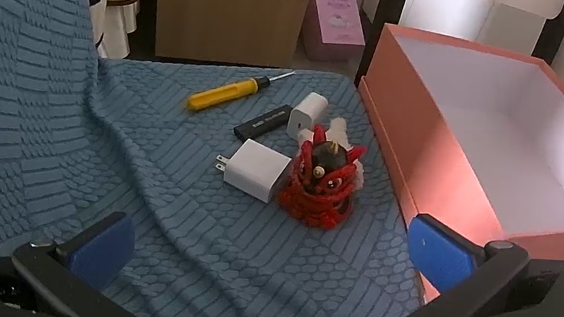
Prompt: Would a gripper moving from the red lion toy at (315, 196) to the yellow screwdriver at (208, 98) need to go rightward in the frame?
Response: No

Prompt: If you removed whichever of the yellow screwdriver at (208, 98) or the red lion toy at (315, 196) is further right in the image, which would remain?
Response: The yellow screwdriver

